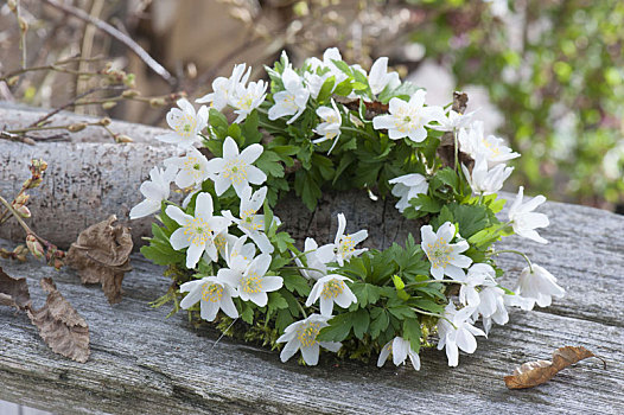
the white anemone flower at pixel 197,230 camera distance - 482mm
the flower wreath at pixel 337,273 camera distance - 486mm
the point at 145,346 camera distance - 508mm
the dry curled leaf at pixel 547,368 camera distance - 496mm
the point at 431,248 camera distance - 485mm
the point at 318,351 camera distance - 491mm
